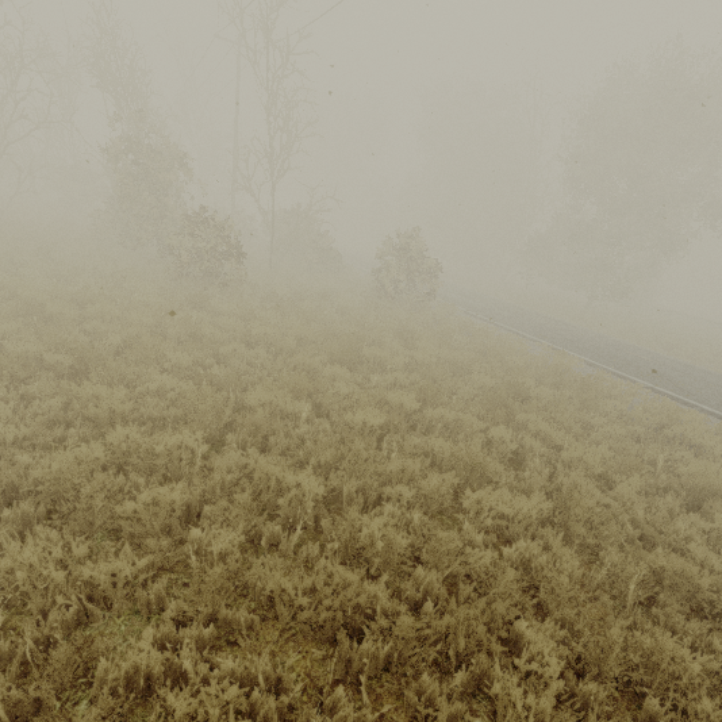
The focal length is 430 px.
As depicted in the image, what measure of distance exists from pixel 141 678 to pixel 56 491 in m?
2.36

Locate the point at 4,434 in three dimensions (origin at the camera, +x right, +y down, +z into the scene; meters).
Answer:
(-3.99, 0.85, 5.11)

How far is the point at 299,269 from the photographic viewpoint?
2288 cm

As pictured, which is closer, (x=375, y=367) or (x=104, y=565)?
(x=104, y=565)

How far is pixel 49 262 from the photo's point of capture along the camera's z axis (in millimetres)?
13397

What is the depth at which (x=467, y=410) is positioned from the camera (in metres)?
8.50

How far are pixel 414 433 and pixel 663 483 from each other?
4.40m

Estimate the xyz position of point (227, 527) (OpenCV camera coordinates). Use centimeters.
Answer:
(-131, 167, 429)

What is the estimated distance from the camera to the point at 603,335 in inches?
824

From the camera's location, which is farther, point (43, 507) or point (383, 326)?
point (383, 326)

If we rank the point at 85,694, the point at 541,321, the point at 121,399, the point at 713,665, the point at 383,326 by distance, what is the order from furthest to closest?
the point at 541,321
the point at 383,326
the point at 121,399
the point at 713,665
the point at 85,694

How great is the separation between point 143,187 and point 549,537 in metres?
17.9

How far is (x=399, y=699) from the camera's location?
3229 millimetres

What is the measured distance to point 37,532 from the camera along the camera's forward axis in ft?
13.0

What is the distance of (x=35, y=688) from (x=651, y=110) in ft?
108

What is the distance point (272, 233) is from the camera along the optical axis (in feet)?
67.9

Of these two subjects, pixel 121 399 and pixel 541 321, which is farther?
pixel 541 321

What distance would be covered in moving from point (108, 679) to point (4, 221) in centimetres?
2259

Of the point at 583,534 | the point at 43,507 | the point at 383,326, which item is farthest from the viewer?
the point at 383,326

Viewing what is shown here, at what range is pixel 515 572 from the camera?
4.38m
